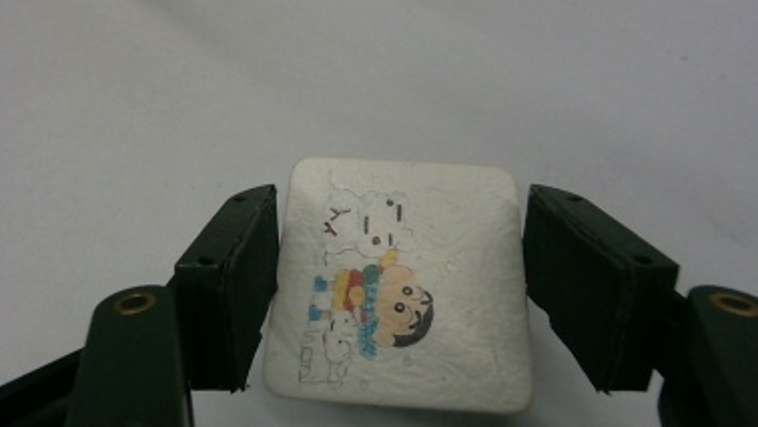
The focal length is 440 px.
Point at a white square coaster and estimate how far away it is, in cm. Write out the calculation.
Pixel: (408, 245)
Endpoints: (278, 275), (524, 292)
Apparent span = sqrt((524 - 278)^2 + (292 - 275)^2) = 247 px
Actual span ≈ 5.0 cm
Depth = focal length * actual span / apparent span = 440 * 5.0 / 247 = 8.9 cm
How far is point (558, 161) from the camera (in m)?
0.145
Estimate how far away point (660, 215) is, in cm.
13.4
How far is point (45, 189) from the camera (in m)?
0.145
